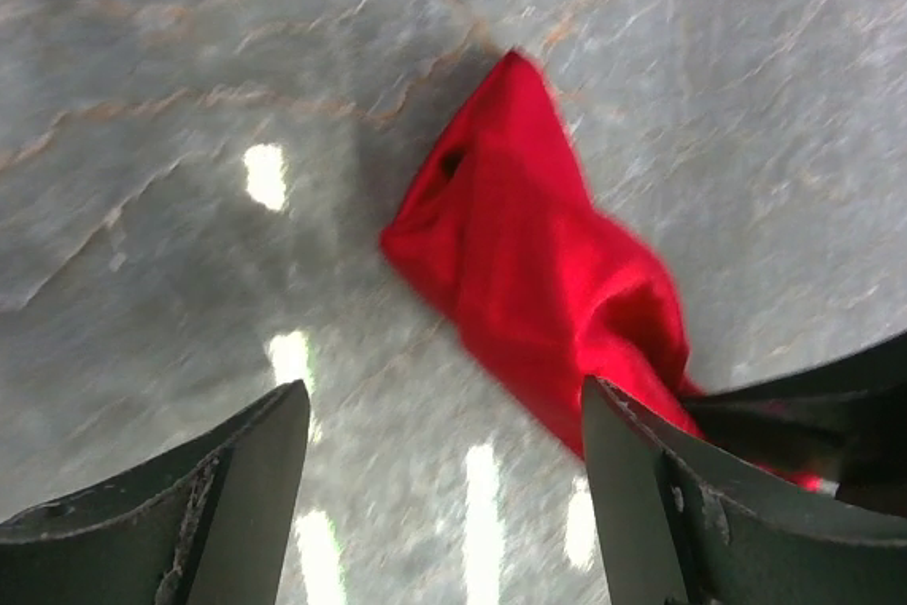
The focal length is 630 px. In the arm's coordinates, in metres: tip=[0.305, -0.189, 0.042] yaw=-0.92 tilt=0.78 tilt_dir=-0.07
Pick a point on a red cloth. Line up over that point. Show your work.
Red cloth: pixel (553, 292)
Where the gripper would land: (374, 350)
Error right in the picture ≈ 0.032 m
Error up in the picture ≈ 0.021 m
Picture right, in the arm's axes = (cos(yaw), sin(yaw)) = (cos(-0.92), sin(-0.92)) = (0.606, -0.796)
Picture up, in the arm's axes = (-sin(yaw), cos(yaw)) = (0.796, 0.606)
Move = error right × picture right + error up × picture up = 0.032 × (0.606, -0.796) + 0.021 × (0.796, 0.606) = (0.036, -0.013) m
New position = tip + move = (0.305, -0.189) + (0.036, -0.013) = (0.341, -0.202) m
Distance to move = √(0.036² + (-0.013)²) = 0.038 m
Lined up already (within 0.02 m)? 0.038 ≥ 0.02, so no
